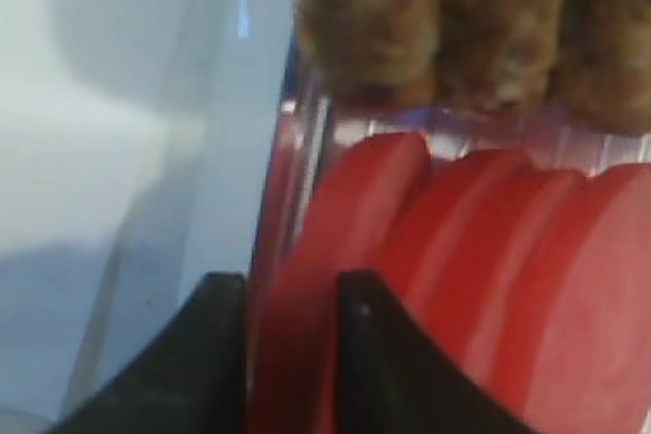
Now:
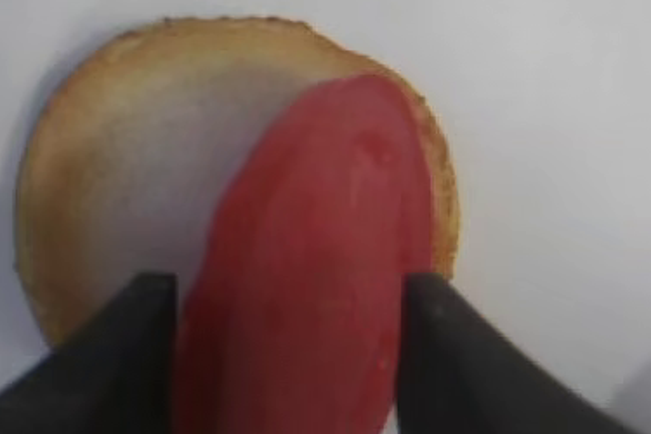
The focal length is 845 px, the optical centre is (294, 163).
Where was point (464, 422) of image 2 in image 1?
on the gripper
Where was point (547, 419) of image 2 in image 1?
on the gripper
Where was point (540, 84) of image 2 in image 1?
out of view
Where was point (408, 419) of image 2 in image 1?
on the gripper
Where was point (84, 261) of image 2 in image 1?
out of view
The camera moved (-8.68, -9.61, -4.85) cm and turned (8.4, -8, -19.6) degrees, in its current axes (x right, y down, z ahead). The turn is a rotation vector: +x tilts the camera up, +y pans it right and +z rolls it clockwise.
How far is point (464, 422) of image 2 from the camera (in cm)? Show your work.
Match in image 1: it moves with the camera, so can't triangulate
Depth ≈ 8.7 cm
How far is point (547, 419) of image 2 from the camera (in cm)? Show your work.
Match in image 1: it moves with the camera, so can't triangulate
Depth ≈ 7.9 cm
